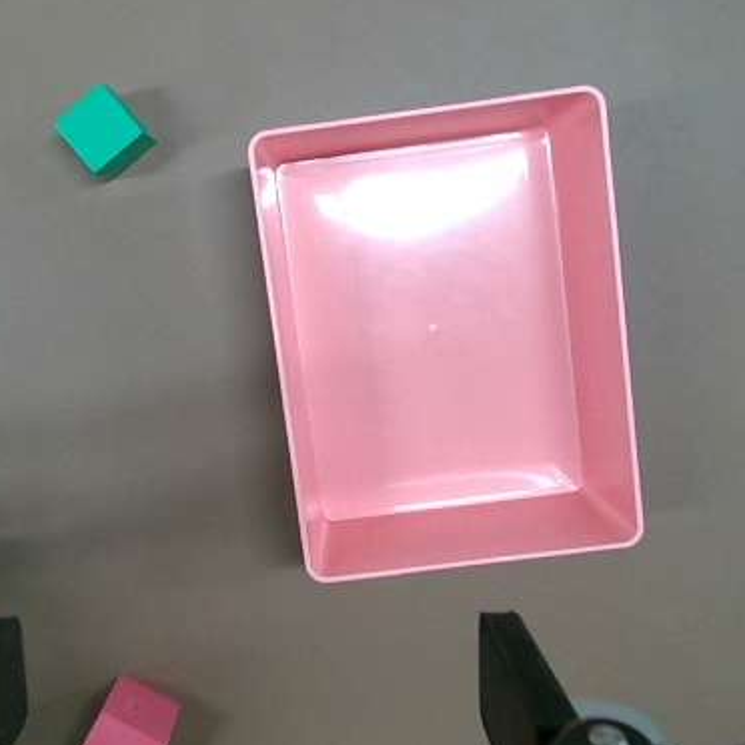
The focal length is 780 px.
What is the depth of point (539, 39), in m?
0.601
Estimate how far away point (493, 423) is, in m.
0.638
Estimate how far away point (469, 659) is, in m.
0.666
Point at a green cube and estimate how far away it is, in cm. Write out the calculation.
Pixel: (101, 129)
Endpoints: (78, 102), (130, 163)
Apparent span = √((130 - 78)² + (163 - 102)²) = 80 px
Real span ≈ 5.8 cm
Depth = focal length × real span / apparent span = 780 × 5.8 / 80 = 56.5 cm
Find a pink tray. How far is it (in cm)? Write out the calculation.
Pixel: (443, 241)
Endpoints: (424, 110), (480, 561)
Apparent span = √((480 - 424)² + (561 - 110)²) = 454 px
Real span ≈ 32.6 cm
Depth = focal length × real span / apparent span = 780 × 32.6 / 454 = 56.0 cm
